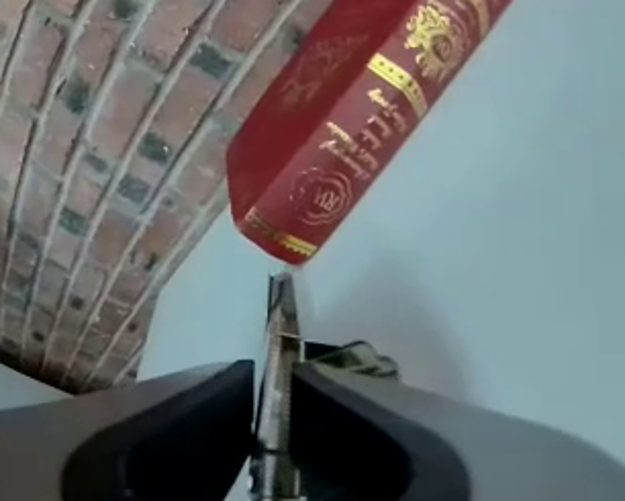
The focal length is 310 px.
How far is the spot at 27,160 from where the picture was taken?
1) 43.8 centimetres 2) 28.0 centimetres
2
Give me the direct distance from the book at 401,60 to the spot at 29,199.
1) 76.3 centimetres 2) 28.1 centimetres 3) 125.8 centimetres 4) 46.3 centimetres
4
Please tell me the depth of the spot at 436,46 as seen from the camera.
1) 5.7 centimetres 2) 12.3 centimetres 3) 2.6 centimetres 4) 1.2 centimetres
2
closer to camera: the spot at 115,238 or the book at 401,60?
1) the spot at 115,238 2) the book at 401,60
2
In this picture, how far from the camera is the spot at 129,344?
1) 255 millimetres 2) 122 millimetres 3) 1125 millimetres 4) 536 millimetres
4
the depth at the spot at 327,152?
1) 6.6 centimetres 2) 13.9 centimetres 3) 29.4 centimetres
2
